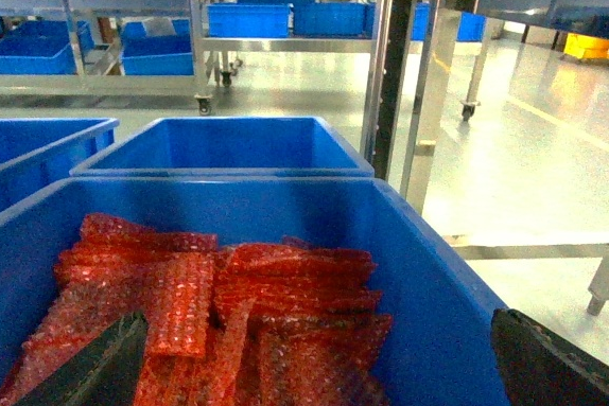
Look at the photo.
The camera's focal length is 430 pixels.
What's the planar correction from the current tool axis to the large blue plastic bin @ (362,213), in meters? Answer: It's 0.078 m to the right and 0.146 m down.
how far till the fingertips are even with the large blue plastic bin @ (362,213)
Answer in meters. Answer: Estimated 0.337 m.
